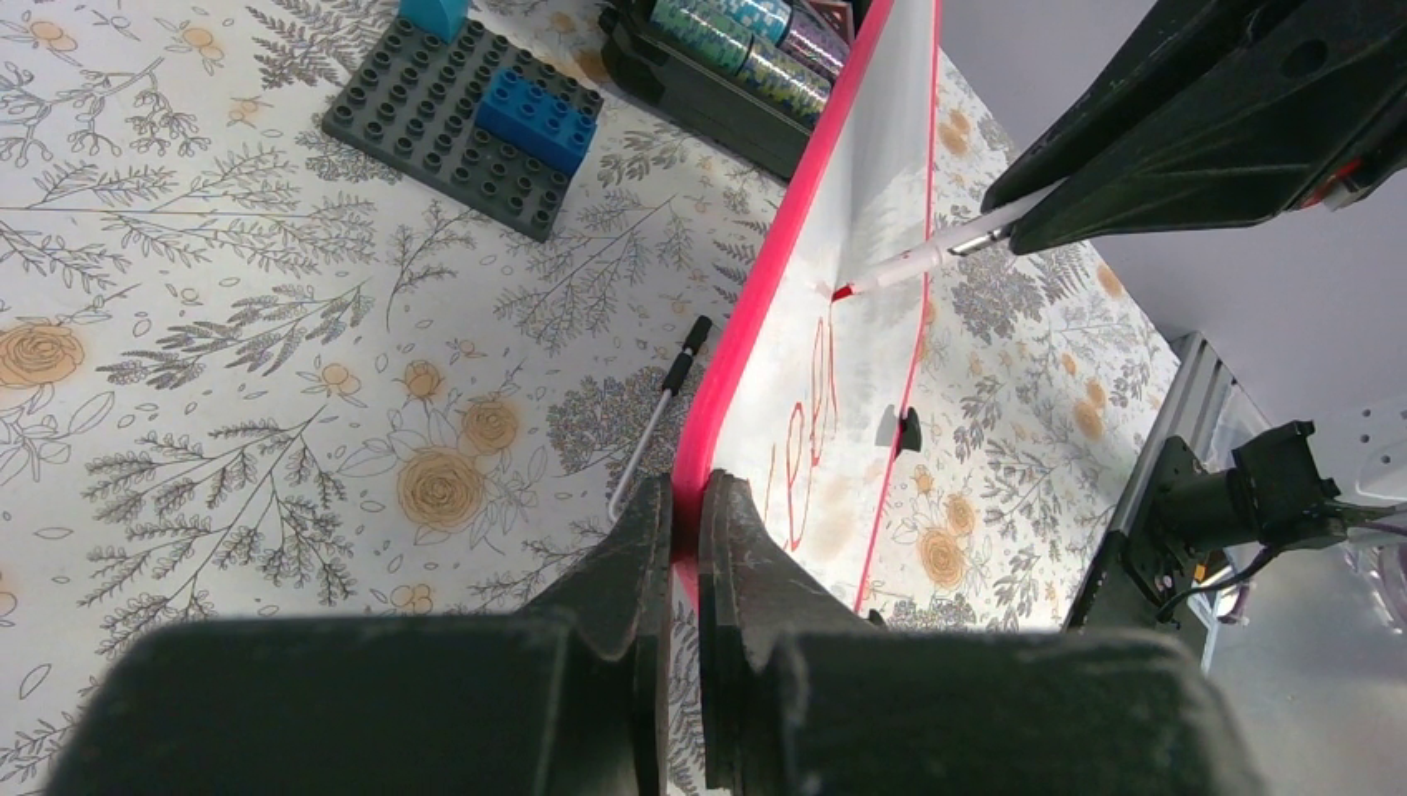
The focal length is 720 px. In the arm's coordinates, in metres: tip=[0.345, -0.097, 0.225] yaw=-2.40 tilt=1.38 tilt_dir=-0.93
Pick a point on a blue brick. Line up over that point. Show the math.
Blue brick: pixel (525, 115)
Spot straight below the gripper: (473, 643)
Gap right in the image ≈ -0.023 m, ignoring height (the point only appears right of the landing spot because of the viewpoint)
Gap up in the image ≈ 0.280 m
Image right, in the arm's axes = (cos(yaw), sin(yaw)) = (cos(-2.40), sin(-2.40)) = (-0.737, -0.675)
Image up, in the arm's axes = (-sin(yaw), cos(yaw)) = (0.675, -0.737)
Move = gap right * image right + gap up * image up = -0.023 * (-0.737, -0.675) + 0.280 * (0.675, -0.737) = (0.206, -0.191) m
New position = tip + move = (0.345, -0.097) + (0.206, -0.191) = (0.551, -0.288) m
Length of the move = sqrt(0.206^2 + (-0.191)^2) = 0.281 m
Lined up to begin with (within 0.02 m)? 0.281 >= 0.02, so no
